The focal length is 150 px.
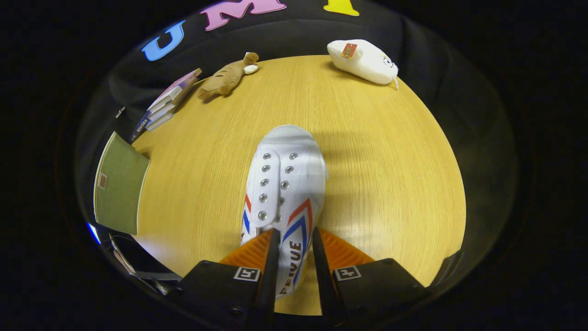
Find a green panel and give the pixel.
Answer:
[119, 188]

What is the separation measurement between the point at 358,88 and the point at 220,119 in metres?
0.309

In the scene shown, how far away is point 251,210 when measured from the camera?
13.7 cm

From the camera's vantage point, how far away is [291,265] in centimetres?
10.7

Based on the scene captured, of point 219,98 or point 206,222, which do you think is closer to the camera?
point 206,222

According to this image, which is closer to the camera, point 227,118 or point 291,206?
point 291,206

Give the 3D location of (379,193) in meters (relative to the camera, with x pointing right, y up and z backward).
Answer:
(0.103, -0.032, -0.168)

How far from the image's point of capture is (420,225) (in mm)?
138

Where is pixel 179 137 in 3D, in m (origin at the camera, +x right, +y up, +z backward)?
(-0.310, 0.101, -0.296)

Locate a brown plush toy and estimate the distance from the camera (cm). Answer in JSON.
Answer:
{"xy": [227, 78], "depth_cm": 30.0}

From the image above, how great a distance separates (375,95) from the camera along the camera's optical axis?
0.243 meters

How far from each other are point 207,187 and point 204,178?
2.4cm

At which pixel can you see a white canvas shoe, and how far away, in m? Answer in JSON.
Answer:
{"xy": [285, 193], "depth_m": 0.140}

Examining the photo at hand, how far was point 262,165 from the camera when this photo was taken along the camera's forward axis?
0.155 m

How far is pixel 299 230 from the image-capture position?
4.79 inches

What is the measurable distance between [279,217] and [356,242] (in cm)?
9.9

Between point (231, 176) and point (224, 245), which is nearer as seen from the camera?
point (224, 245)

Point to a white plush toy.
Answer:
[364, 60]

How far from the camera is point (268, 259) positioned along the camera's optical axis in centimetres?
8.8

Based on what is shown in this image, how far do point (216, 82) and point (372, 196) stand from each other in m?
0.455

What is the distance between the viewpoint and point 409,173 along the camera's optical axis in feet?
0.559

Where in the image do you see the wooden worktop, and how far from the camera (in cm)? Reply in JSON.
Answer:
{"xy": [390, 184], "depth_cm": 17.0}
